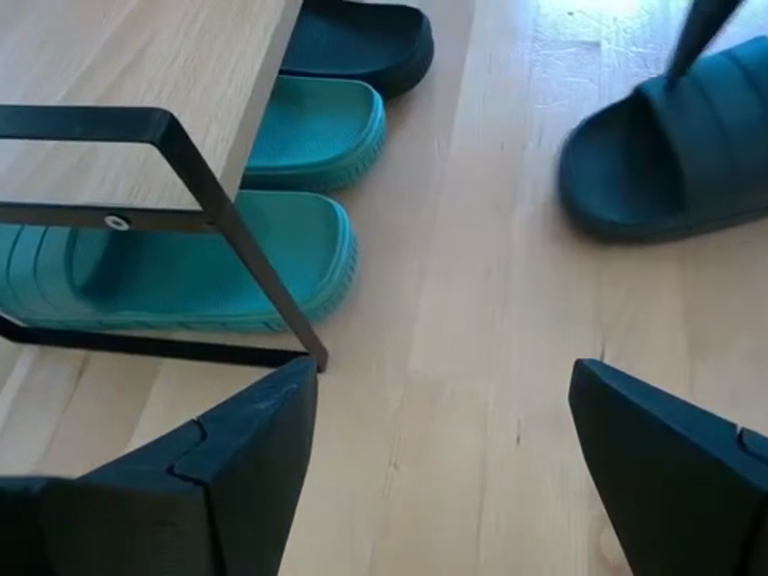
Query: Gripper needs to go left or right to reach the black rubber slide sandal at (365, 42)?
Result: left
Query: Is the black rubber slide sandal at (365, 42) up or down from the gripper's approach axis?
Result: up
